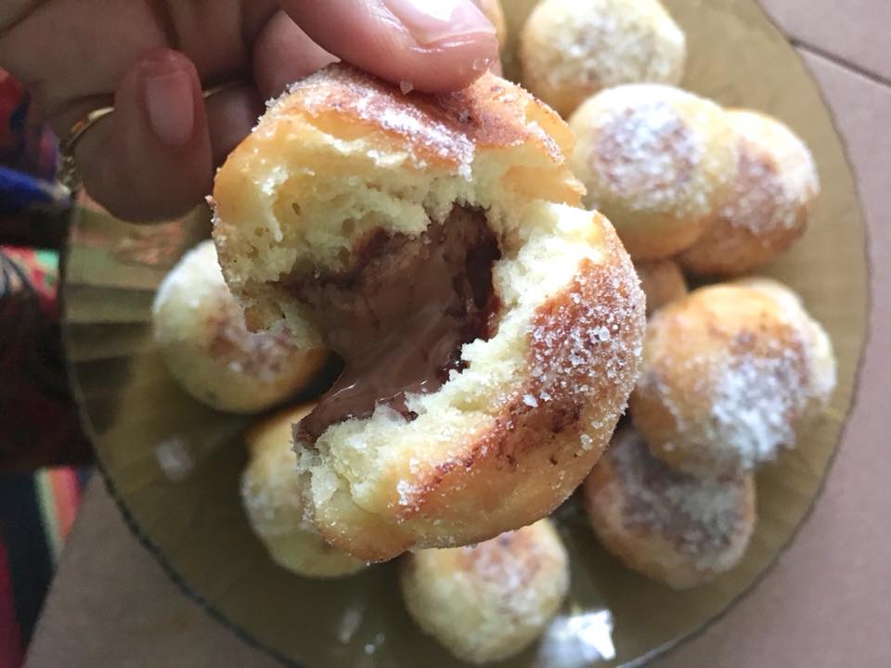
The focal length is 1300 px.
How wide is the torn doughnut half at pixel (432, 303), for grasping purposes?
6.2 centimeters
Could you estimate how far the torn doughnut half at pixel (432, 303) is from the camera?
17.4 centimeters
